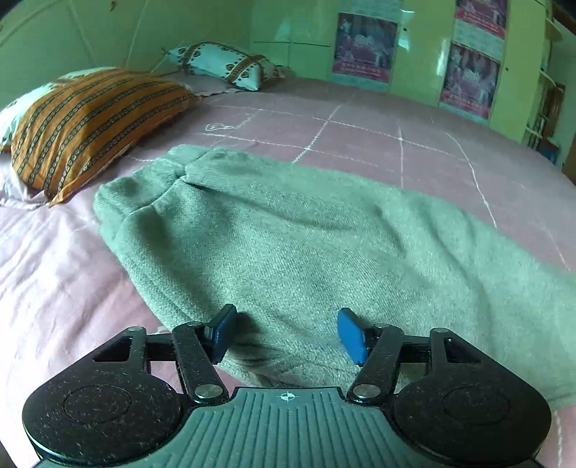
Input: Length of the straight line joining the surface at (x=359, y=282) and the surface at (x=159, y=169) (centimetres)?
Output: approx. 19.6 centimetres
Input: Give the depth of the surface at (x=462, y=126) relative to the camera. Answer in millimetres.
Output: approx. 748 millimetres
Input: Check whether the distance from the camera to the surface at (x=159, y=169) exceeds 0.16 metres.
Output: yes
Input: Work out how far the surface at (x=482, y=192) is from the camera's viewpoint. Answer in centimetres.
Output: approx. 34.4 centimetres
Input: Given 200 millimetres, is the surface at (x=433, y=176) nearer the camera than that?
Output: no
